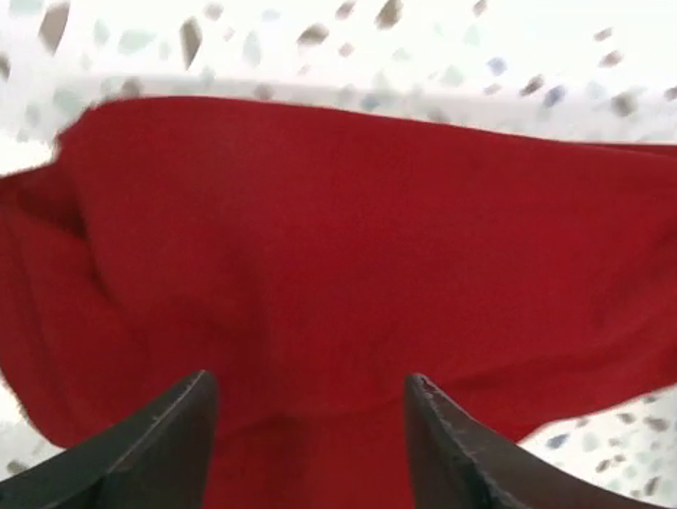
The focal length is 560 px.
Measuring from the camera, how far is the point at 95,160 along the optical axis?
0.964 ft

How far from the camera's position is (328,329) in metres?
0.33

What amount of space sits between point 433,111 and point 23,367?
12.09 inches

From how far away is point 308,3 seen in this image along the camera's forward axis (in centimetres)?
36.9

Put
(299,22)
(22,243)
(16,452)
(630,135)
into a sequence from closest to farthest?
(22,243) < (16,452) < (299,22) < (630,135)

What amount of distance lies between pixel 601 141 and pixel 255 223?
0.31m

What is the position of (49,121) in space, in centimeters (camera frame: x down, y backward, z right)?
(-7.5, -31.9, -16.3)

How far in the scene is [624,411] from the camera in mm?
488

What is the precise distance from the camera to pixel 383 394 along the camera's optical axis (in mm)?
347

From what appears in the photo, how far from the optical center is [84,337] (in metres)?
0.30

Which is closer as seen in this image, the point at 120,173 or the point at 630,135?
the point at 120,173

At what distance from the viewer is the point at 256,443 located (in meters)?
0.33

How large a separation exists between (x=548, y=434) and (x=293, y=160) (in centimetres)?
32.0

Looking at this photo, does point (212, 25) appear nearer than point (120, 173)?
No

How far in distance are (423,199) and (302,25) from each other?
14.0 centimetres

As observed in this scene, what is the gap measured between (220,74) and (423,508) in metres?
0.30

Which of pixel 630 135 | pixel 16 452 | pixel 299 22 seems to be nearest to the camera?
pixel 16 452

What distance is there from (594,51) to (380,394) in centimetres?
32.4

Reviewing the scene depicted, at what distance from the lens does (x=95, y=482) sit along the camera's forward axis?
0.07 meters

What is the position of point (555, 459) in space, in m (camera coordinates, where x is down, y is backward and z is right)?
(0.174, -0.464, 0.185)

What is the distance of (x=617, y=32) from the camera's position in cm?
45.9

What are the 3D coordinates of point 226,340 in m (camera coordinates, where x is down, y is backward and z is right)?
(0.049, -0.315, -0.063)

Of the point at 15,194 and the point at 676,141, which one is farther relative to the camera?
the point at 676,141
